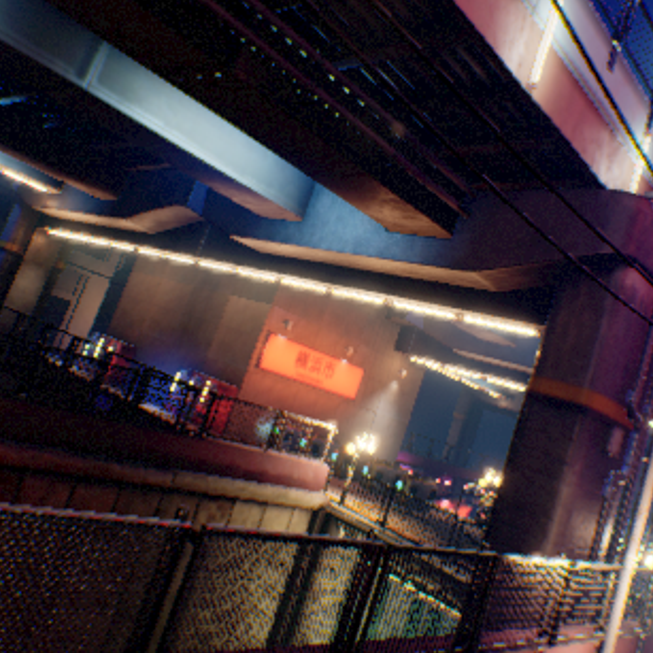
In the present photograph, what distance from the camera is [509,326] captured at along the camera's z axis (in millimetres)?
16744

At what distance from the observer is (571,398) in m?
13.8

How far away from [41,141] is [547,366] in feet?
66.9

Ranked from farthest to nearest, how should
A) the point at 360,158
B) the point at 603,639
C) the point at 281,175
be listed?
1. the point at 281,175
2. the point at 360,158
3. the point at 603,639

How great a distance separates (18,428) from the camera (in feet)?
50.2

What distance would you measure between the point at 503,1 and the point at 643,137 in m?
6.35

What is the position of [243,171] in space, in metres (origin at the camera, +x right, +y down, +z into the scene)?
(-2.19, -4.29, 18.28)

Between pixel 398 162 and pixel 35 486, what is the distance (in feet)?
34.5

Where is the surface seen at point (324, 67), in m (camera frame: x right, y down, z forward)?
(-0.01, -4.80, 12.09)

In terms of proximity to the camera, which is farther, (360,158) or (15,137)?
(15,137)

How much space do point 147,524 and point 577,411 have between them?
10965 millimetres

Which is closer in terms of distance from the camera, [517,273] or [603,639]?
[603,639]

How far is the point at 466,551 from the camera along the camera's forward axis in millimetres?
7689

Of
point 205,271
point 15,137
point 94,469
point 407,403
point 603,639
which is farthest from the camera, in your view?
point 407,403

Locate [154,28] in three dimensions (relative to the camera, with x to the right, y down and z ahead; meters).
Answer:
(-2.69, -4.74, 10.54)

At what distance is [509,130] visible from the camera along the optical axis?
1336cm

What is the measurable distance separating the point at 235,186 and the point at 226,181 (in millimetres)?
270

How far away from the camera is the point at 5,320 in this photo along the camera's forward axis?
3560cm

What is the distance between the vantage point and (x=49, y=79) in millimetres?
15156

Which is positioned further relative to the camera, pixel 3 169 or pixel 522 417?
pixel 3 169

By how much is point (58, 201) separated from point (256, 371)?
1212cm

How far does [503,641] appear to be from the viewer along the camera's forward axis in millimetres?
8759

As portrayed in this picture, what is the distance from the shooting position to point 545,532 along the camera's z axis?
13539 mm
